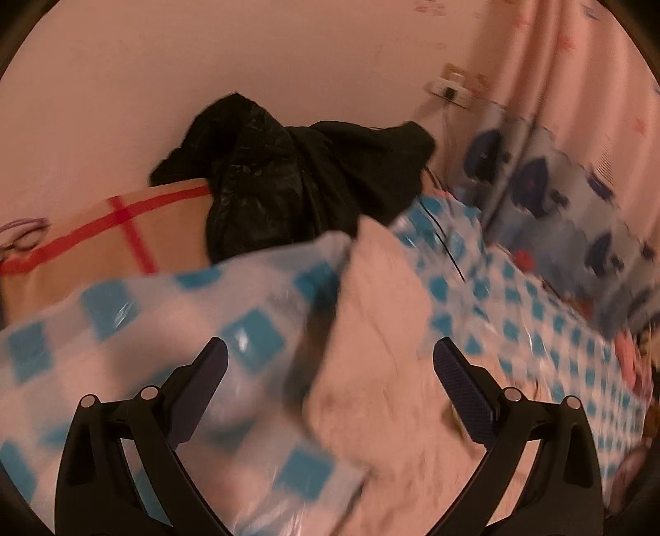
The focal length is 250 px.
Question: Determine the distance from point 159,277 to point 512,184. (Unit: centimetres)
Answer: Around 90.2 centimetres.

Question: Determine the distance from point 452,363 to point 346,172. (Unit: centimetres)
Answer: Around 32.1 centimetres.

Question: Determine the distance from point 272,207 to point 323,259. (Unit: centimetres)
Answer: Around 9.4 centimetres.

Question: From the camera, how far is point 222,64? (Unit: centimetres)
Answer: That's 27.3 centimetres.

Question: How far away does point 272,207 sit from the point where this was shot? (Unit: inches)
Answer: Looks like 12.1 inches.

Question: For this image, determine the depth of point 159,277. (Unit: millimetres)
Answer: I'd estimate 214 millimetres.

